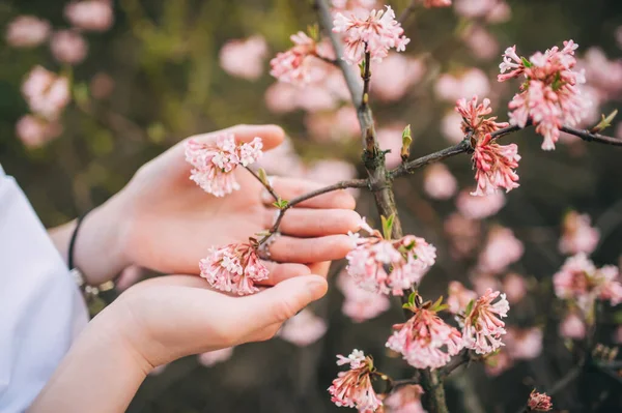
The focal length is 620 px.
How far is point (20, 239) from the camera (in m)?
0.557
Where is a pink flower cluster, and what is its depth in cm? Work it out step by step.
Pixel: (545, 90)
Opposite edges: (536, 53), (554, 148)
Apparent size = √((554 − 536)² + (148 − 53)²) = 97 px
Real size ≈ 6.0 cm
Depth = focal length × real size / apparent size = 620 × 6.0 / 97 = 38.4 cm
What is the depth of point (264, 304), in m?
0.451
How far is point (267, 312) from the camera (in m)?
0.451
